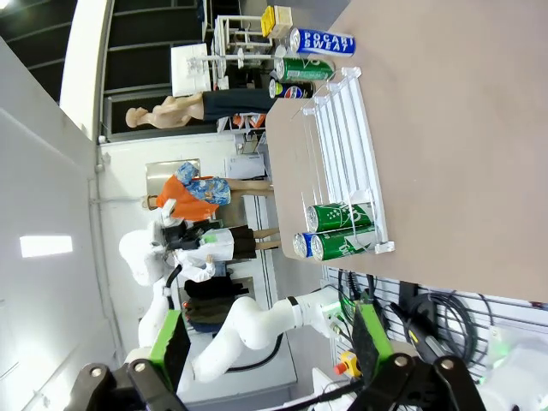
Find out if the point at (388, 211) is farther than 100 cm from the camera
(yes/no)
No
Is a rack visible? (yes/no)
Yes
